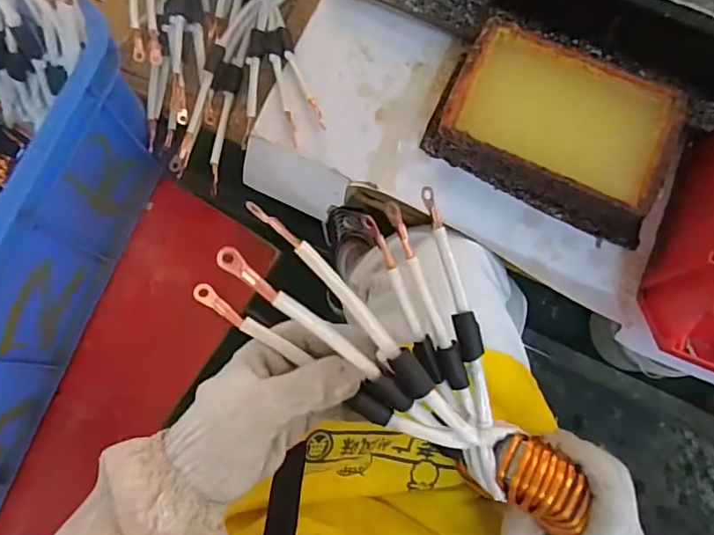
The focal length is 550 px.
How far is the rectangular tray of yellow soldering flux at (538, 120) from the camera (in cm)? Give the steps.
Edge pixels: (456, 68), (672, 173)
True size ≈ 22.9 cm
Size in the image = √((672 - 456)² + (173 - 68)²) = 240 px
Distance from the camera = focal length × true size / size in the image = 550 × 22.9 / 240 = 52.5 cm
